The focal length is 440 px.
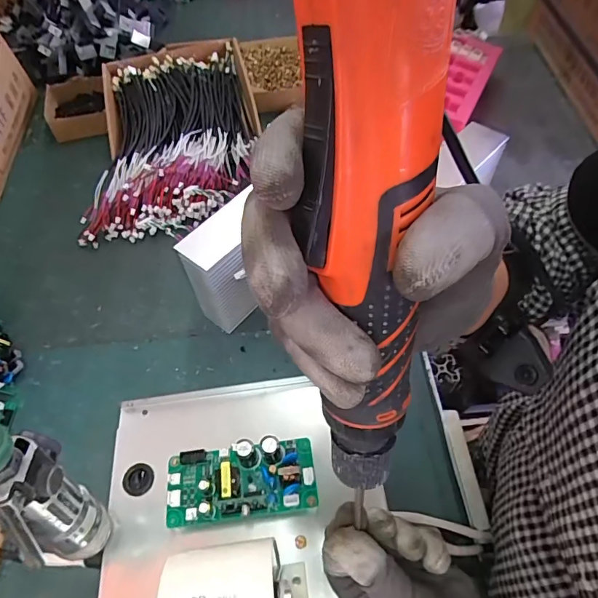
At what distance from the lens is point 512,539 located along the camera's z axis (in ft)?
1.25

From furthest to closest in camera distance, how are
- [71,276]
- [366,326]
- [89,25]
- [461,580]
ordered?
[89,25]
[71,276]
[461,580]
[366,326]

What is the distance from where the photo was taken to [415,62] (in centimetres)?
11.6

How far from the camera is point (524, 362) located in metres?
0.24

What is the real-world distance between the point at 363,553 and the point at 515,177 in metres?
0.75

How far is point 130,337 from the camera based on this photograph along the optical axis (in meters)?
0.64

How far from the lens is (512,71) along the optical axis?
103.2 centimetres

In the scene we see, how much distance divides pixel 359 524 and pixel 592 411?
0.15 meters

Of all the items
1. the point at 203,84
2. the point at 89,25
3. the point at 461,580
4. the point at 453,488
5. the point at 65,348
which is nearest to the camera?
the point at 461,580

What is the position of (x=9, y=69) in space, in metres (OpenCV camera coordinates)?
(-0.572, -0.453, 0.872)

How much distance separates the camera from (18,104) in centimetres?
88.5

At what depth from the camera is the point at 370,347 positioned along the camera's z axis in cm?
15.8

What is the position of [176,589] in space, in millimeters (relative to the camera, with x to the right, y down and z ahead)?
(-75, 178, 271)

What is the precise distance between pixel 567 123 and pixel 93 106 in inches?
38.73

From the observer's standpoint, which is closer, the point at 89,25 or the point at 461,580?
the point at 461,580

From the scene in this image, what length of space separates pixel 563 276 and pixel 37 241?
780 mm

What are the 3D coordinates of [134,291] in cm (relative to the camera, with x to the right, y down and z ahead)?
(-25.5, -1.2, 68.8)

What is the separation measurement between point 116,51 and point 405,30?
1.06 m

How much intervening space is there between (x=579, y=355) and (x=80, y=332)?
62.3 cm

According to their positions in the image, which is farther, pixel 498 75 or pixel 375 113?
pixel 498 75

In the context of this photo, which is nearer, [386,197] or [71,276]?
[386,197]

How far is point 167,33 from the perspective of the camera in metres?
1.25

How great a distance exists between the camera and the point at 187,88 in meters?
0.85
